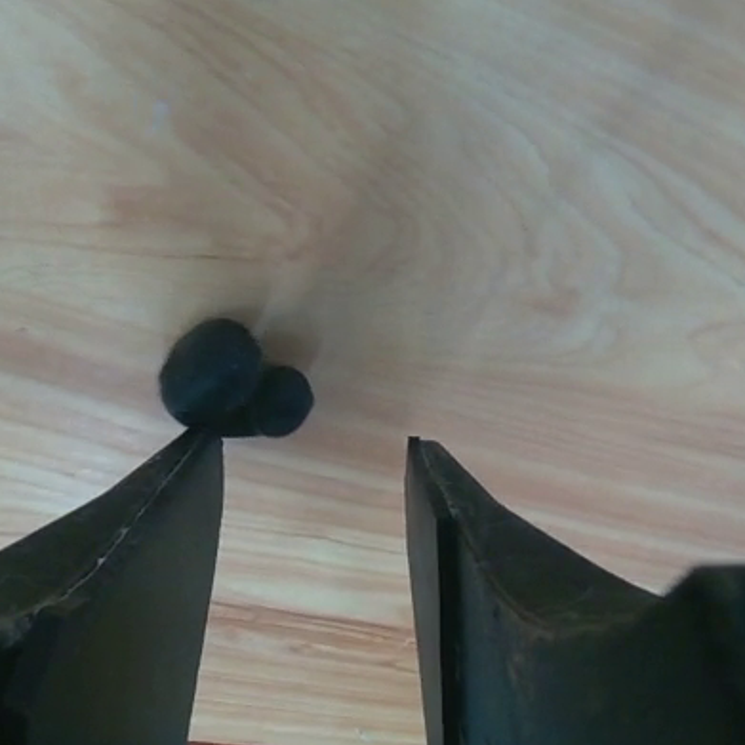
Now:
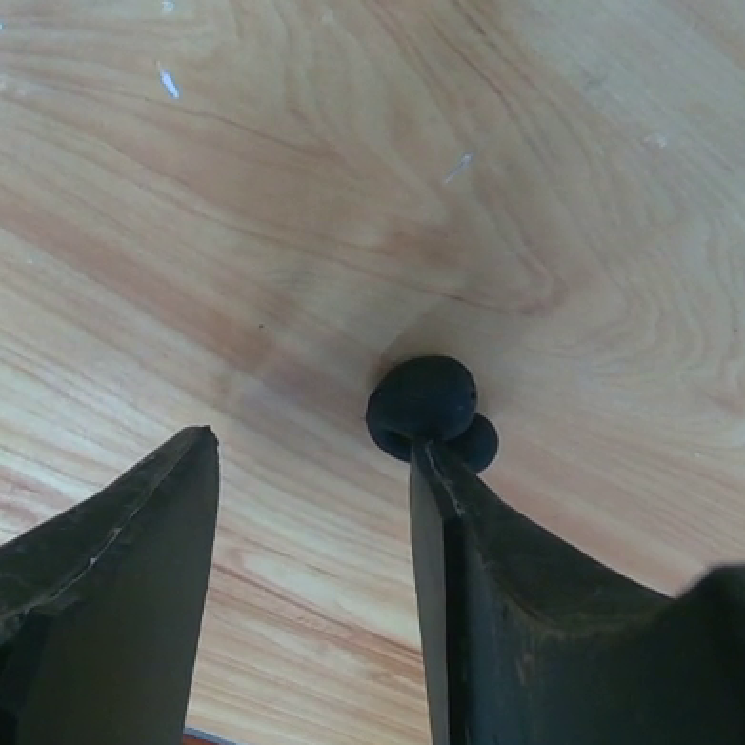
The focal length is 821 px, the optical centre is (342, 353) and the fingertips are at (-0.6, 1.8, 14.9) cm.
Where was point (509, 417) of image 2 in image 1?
[315, 368]
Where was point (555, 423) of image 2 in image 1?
[366, 363]
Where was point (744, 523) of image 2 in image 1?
[610, 424]
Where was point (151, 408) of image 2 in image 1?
out of view
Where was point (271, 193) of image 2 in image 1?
out of view
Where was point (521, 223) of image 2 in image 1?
[246, 164]
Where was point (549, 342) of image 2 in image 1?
[326, 281]
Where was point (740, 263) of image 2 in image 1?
[501, 156]
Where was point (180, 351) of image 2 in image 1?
out of view
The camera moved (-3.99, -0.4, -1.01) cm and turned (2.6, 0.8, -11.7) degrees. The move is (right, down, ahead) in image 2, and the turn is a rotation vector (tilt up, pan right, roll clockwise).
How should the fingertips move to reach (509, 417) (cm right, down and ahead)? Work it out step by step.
Match in image 1: (315, 368)
Lens distortion: small
Corrected for the turn = (315, 368) rotated by (-2.6, -0.8, 11.7) degrees = (297, 398)
Parallax in x = 297 - 509 = -212 px
Pixels from centre = 297 - 342 = -45 px
Depth = (focal length × move right - pixels from centre × move ahead) / parallax = (821 × (-3.99) - (-45) × (-1.01)) / (-212) = (-3275.79 - 45.45) / (-212) = -3321.24 / (-212) = 15.7 cm
Right of the camera = (x - centre x) × depth / focal length = (509 - 342) × 15.7 / 821 = 3.2 cm
Down from the camera = (y - centre y) × depth / focal length = (417 - 353) × 15.7 / 821 = 1.2 cm
Offset = (right, down, depth) - fingertips = (3.2, 1.2, 15.7) - (-0.6, 1.8, 14.9) = (3.8, -0.6, 0.8) cm
Between the fingers? maybe
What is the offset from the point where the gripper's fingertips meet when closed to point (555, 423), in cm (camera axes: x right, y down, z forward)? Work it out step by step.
Match in image 1: (366, 363)
Lens distortion: small
Corrected for the turn = (366, 363) rotated by (-2.6, -0.8, 11.7) degrees = (348, 404)
Parallax in x = 348 - 555 = -207 px
Pixels from centre = 348 - 342 = 6 px
Depth = (focal length × move right - pixels from centre × move ahead) / parallax = (821 × (-3.99) - 6 × (-1.01)) / (-207) = (-3275.79 - (-6.06)) / (-207) = -3269.73 / (-207) = 15.8 cm
Right of the camera = (x - centre x) × depth / focal length = (555 - 342) × 15.8 / 821 = 4.1 cm
Down from the camera = (y - centre y) × depth / focal length = (423 - 353) × 15.8 / 821 = 1.3 cm
Offset = (right, down, depth) - fingertips = (4.1, 1.3, 15.8) - (-0.6, 1.8, 14.9) = (4.7, -0.5, 0.9) cm
Between the fingers? maybe
